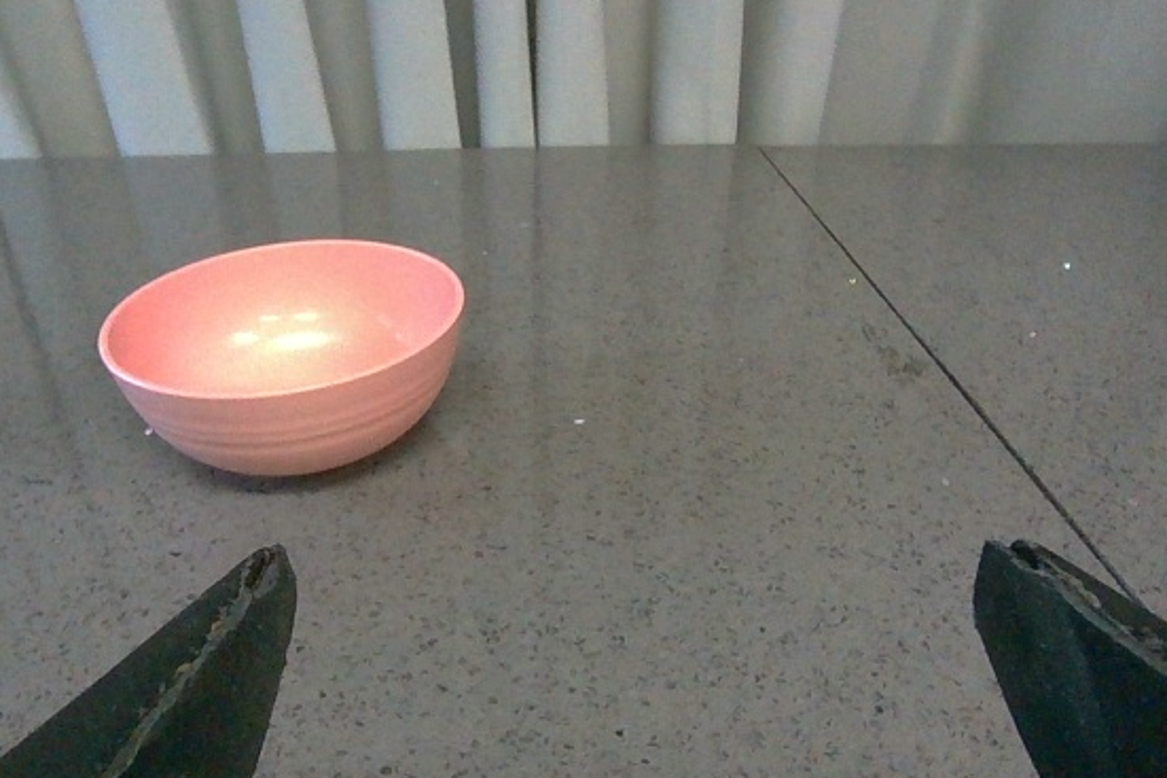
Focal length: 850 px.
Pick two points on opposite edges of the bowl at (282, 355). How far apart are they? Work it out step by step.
Real span ≈ 11.5 cm
Opposite edges: (114, 380), (455, 340)
Span in the image = √((455 - 114)² + (380 - 340)²) = 343 px
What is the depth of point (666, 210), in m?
0.581
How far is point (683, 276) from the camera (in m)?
0.483
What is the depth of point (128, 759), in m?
0.067
